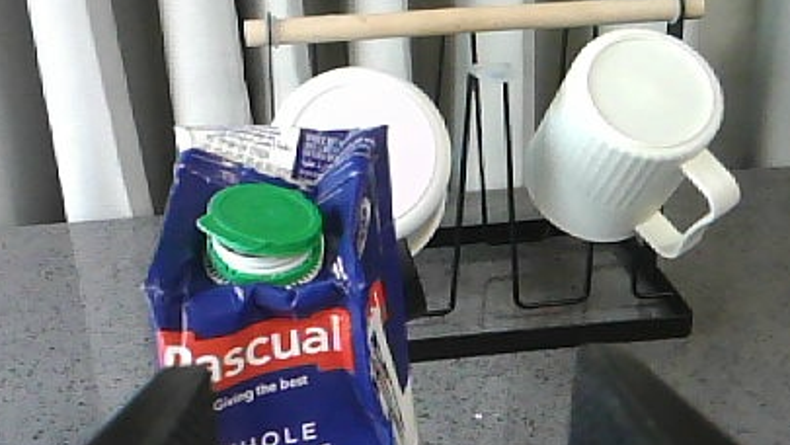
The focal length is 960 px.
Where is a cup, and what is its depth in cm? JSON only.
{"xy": [632, 120], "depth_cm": 44.9}
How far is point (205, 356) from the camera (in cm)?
23.7
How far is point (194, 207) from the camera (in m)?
0.26
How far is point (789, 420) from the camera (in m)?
0.46
